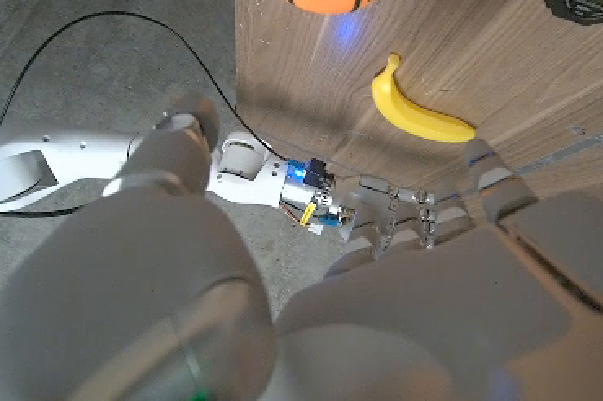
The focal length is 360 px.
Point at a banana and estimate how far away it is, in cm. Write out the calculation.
Position in the image: (440, 129)
Edge pixels: (380, 75), (449, 143)
Size in pixels = sqrt((449 - 380)^2 + (143 - 75)^2) = 97 px
True size ≈ 13.2 cm
Distance = focal length * true size / size in pixels = 360 * 13.2 / 97 = 49.0 cm
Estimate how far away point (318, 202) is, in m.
0.517
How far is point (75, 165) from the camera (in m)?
0.491
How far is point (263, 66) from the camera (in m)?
0.537
